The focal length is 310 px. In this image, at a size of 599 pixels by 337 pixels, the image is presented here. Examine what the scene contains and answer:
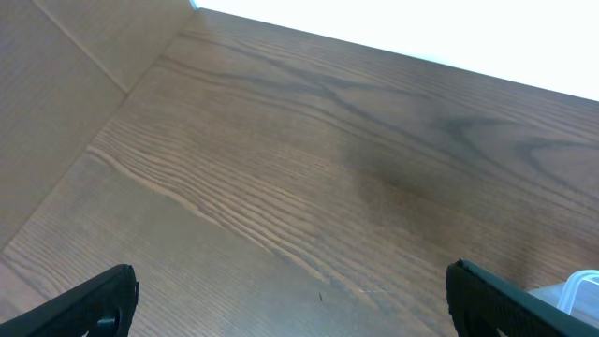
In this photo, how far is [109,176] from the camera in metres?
0.473

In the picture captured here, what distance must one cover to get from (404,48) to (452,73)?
0.080 meters

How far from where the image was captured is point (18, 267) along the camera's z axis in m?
0.434

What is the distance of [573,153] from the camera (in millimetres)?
367

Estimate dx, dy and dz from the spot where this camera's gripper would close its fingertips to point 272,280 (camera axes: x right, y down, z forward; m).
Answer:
(-0.034, 0.101, 0.272)

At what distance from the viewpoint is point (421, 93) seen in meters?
0.438

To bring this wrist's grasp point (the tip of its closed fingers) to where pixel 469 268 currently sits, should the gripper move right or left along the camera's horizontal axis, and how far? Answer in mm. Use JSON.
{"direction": "right", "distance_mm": 48}

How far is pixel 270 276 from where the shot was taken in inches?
14.53

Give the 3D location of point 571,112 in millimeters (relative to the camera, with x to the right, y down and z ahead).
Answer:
(349, -73, 388)

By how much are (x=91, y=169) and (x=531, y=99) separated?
2.166ft

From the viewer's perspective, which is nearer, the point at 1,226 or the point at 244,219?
the point at 244,219

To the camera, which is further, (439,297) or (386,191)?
(386,191)

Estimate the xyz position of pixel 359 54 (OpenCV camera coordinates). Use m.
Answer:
(0.094, -0.184, 0.487)

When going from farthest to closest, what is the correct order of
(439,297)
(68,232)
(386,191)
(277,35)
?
(277,35) → (68,232) → (386,191) → (439,297)

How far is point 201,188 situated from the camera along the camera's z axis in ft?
1.431

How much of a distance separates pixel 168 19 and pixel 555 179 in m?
0.650

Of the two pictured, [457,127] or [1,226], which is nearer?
[457,127]

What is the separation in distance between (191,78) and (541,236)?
0.553m

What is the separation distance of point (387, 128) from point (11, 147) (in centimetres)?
51.8

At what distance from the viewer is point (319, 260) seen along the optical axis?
0.367m

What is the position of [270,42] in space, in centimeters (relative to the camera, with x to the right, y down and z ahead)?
(-5.4, -22.3, 53.3)

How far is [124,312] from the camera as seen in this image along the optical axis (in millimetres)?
87

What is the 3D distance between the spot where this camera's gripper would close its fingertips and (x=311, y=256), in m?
0.285

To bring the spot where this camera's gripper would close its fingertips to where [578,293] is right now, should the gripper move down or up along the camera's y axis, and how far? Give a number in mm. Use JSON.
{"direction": "down", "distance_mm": 63}

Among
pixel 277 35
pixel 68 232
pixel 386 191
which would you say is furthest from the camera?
pixel 277 35

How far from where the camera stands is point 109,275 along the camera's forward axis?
81mm

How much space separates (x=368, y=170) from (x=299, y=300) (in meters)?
0.182
